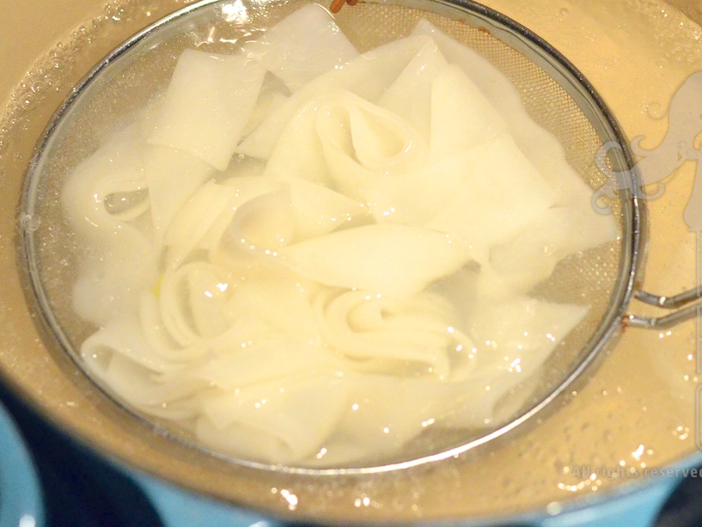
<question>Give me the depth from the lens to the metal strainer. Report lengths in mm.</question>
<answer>approximately 423 millimeters</answer>
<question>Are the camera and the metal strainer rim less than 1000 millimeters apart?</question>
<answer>yes</answer>
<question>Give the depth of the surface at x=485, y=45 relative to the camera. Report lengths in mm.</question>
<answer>approximately 421 millimeters</answer>
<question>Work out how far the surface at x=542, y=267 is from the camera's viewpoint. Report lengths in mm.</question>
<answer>approximately 375 millimeters</answer>
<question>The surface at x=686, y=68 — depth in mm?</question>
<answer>approximately 428 millimeters</answer>
